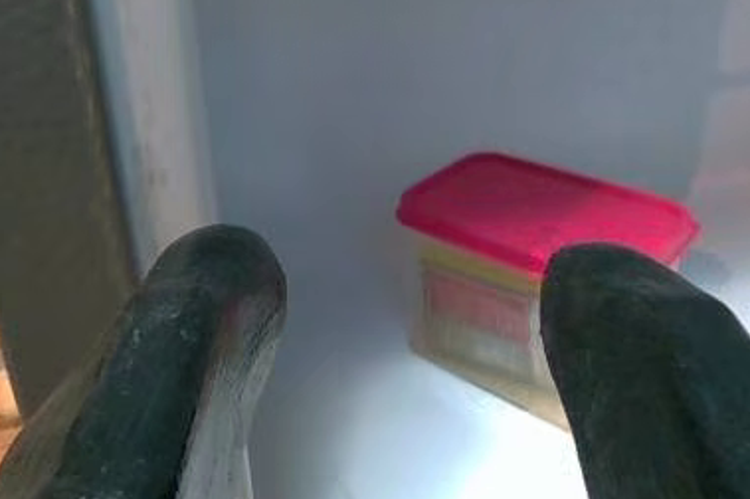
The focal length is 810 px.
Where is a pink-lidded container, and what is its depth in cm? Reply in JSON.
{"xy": [489, 218], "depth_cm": 28.7}
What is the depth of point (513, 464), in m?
0.275
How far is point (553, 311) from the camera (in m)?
0.098
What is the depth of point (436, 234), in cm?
28.6
